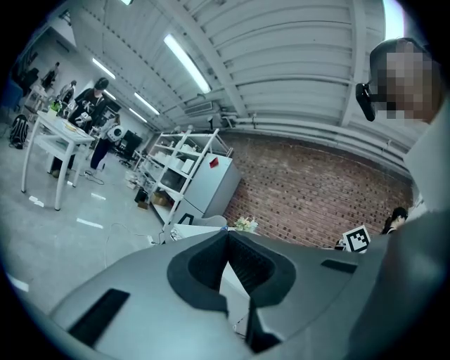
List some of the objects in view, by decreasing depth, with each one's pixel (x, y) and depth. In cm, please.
white metal shelf: [211, 143]; 213.9 cm
cardboard box: [158, 199]; 192.9 cm
white refrigerator: [212, 187]; 144.3 cm
white flower bouquet: [243, 224]; 108.1 cm

